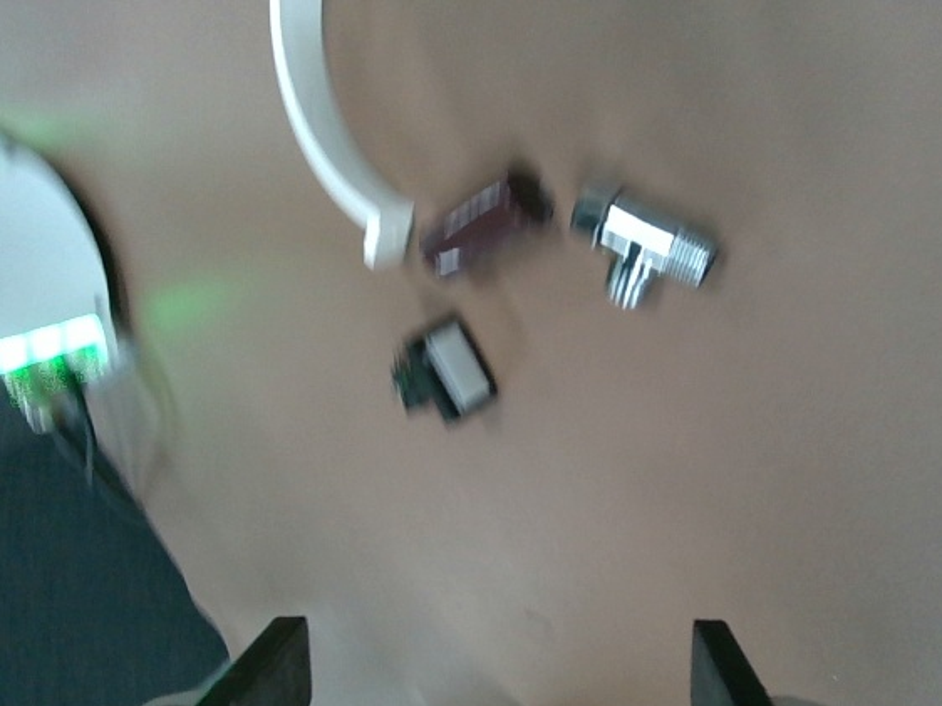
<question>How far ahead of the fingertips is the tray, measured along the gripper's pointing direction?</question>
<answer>Not found.</answer>
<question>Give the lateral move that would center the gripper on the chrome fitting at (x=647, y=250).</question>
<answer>5.2 cm right.</answer>
